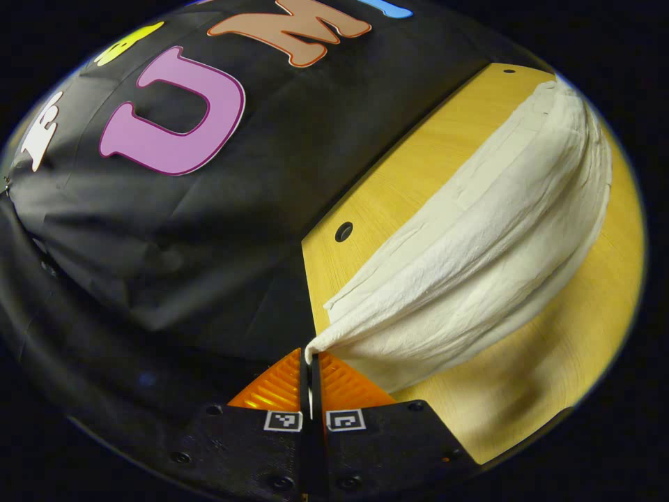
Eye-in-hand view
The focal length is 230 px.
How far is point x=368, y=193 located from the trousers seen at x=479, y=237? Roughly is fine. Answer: ~396mm
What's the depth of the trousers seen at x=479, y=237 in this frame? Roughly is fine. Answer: Looks like 126mm.
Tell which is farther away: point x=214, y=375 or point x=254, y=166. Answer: Point x=214, y=375 is the farther one.
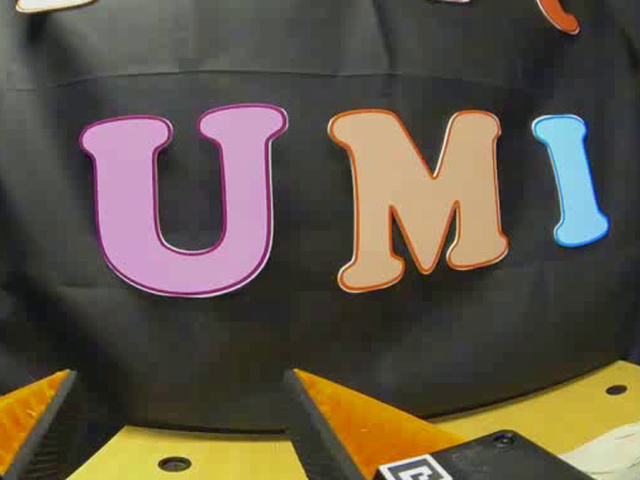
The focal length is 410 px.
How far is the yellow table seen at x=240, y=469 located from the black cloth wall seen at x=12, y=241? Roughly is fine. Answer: ~554mm
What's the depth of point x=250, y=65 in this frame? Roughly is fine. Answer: Looks like 576mm.
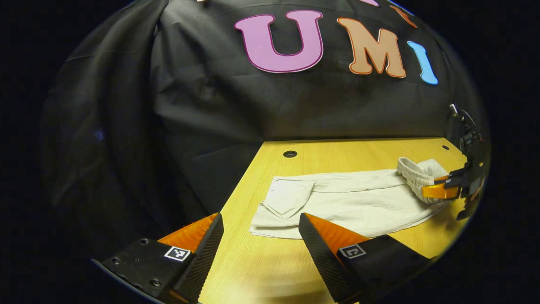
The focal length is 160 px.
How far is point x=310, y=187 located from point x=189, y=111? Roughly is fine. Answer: ~539mm
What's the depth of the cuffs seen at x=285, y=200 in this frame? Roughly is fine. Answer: Looks like 342mm.
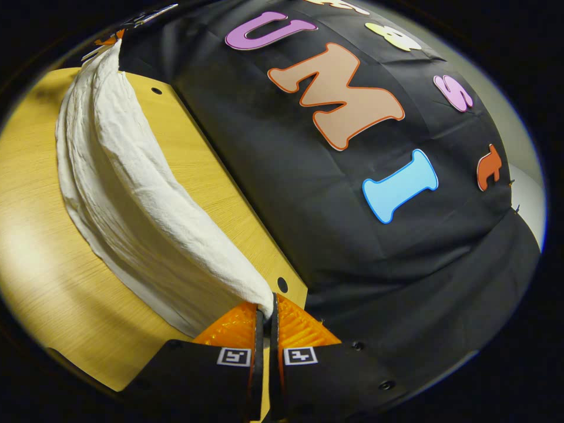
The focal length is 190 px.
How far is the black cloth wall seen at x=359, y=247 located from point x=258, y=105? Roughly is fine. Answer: ~643mm
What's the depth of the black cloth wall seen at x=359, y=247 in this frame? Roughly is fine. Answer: Looks like 619mm.
